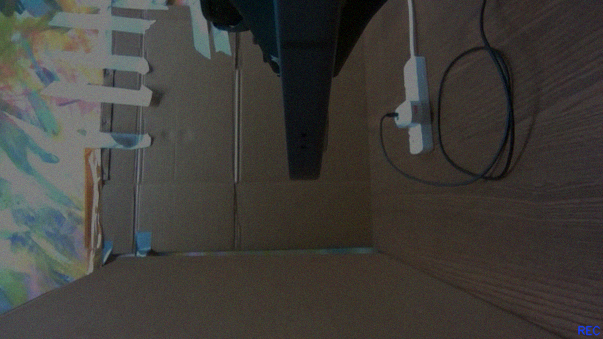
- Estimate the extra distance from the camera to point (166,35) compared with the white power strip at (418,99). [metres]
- 0.363 metres
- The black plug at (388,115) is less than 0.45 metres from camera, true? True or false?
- False
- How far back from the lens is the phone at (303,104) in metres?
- 0.090 metres
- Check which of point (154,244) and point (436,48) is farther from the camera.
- Point (154,244)
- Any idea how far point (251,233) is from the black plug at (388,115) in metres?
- 0.556 metres
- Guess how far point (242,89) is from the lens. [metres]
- 0.996 metres
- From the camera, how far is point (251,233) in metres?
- 0.961 metres
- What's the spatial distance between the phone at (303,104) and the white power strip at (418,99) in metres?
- 0.602 metres
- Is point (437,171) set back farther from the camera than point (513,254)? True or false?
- True
